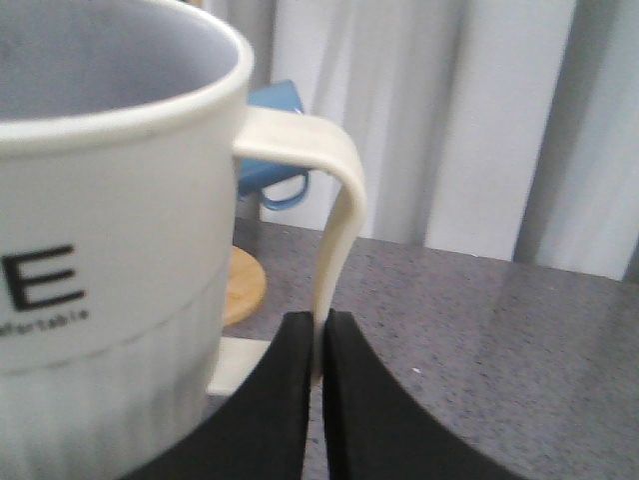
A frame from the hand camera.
Measured from the camera, is the surface at (406, 388) farther than the surface at (434, 123)? (yes/no)
Answer: No
Measured from the camera, is the surface at (564, 97) farther than the surface at (74, 466)? (yes/no)
Answer: Yes
Measured from the camera, is the surface at (609, 262) farther than the surface at (513, 412)? (yes/no)
Answer: Yes
Depth estimate for the surface at (96, 397), please. Round it. Tell me briefly.
Answer: Looks like 8 centimeters.
Measure how far the surface at (74, 466) and the surface at (513, 412) are from each other. Round it. Tell me briefly.
Answer: 30 centimeters
